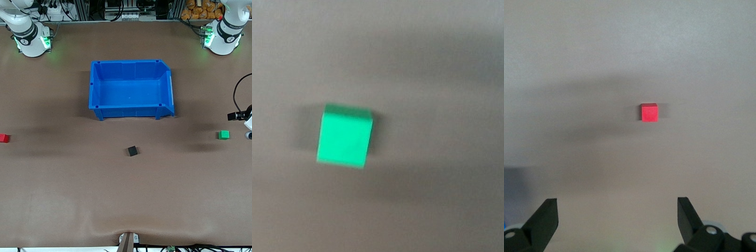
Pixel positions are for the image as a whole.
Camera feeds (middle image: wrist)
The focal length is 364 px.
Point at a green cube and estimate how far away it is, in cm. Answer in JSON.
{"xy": [344, 136], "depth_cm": 25.3}
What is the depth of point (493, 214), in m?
0.310
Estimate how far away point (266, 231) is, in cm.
32.9
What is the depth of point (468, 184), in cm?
30.0
